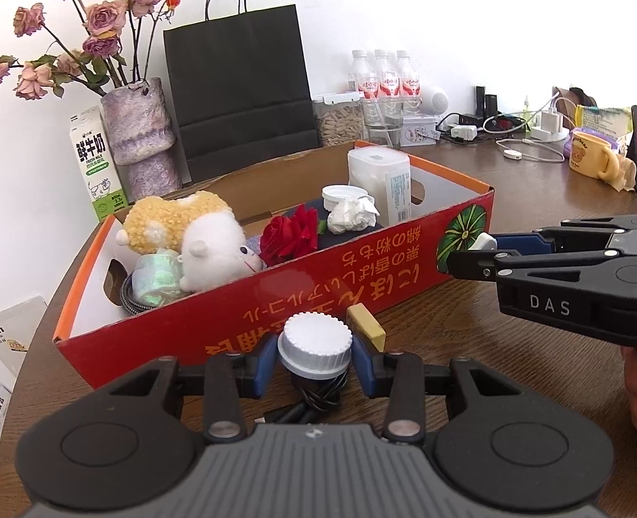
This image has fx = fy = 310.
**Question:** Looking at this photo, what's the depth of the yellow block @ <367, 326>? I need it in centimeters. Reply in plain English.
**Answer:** The yellow block @ <367, 326> lies at roughly 18.2 centimeters from the camera.

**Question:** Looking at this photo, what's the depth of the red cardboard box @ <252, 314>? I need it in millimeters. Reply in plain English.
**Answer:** The red cardboard box @ <252, 314> is at a depth of 165 millimeters.

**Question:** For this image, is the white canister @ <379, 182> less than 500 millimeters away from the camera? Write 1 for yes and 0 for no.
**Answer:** 1

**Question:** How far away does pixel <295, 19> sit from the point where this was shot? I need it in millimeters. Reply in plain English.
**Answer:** Pixel <295, 19> sits 430 millimeters from the camera.

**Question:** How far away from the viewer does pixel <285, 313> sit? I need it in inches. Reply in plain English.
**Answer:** The camera sees pixel <285, 313> at a depth of 6.9 inches.

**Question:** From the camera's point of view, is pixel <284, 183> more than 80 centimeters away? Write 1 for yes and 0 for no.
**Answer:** 0

